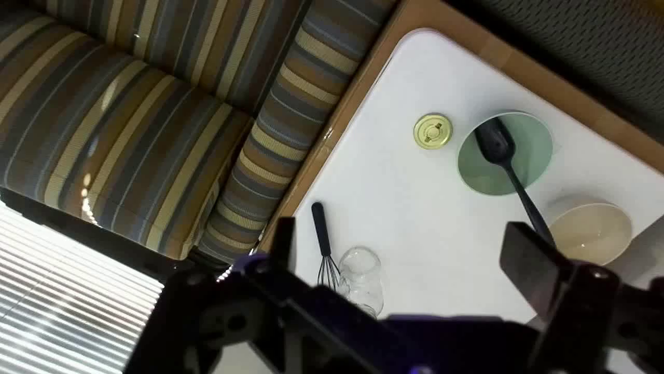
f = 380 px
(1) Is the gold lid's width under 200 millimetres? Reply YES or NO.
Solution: YES
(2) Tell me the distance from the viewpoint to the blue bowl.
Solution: 639 millimetres or so.
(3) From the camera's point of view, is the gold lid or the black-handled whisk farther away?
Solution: The black-handled whisk, it's more distant.
